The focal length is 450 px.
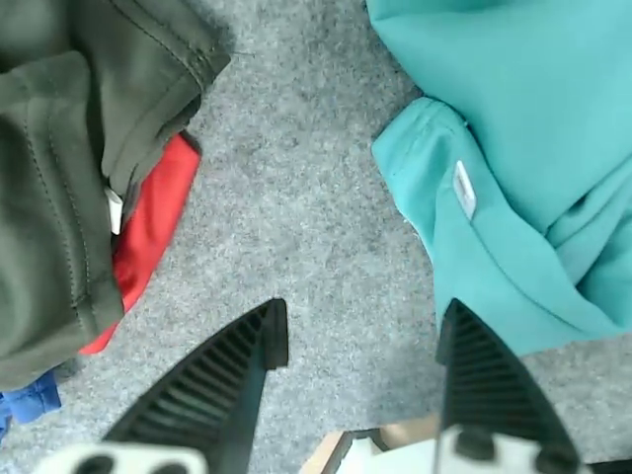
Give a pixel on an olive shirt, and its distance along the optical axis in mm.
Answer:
(59,148), 124 mm

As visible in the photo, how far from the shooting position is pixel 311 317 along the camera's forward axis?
20.1cm

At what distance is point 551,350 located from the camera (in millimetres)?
225

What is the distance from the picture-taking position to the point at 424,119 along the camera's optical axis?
16.8cm

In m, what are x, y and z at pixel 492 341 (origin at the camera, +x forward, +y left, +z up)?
(0.106, -0.044, -0.025)

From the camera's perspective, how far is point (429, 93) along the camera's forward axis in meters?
0.172

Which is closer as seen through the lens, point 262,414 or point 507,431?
point 507,431

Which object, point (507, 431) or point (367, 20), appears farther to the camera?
point (367, 20)

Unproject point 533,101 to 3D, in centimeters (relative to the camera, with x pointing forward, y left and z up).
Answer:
(16.5, -8.2, 4.8)

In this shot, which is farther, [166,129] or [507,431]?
[166,129]

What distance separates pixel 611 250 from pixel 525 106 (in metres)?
0.074

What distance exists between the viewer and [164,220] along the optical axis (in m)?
0.165

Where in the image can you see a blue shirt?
(25,400)

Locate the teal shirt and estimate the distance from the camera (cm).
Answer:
[513,148], 17.3 cm

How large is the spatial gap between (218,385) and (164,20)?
10.8 centimetres

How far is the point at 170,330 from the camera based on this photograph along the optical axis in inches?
7.74

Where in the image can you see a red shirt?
[149,232]

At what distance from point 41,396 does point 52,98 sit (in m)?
0.124

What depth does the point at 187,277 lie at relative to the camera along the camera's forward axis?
18.8 cm

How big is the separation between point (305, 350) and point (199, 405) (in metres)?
0.120

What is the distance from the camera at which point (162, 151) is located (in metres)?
0.144
